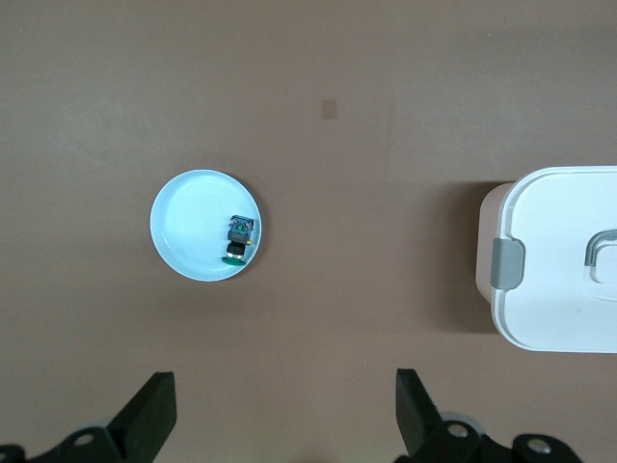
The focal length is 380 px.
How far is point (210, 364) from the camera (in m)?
0.667
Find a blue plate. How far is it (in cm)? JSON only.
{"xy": [194, 207], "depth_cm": 62.0}
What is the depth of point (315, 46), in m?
0.575
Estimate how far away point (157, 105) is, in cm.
59.9
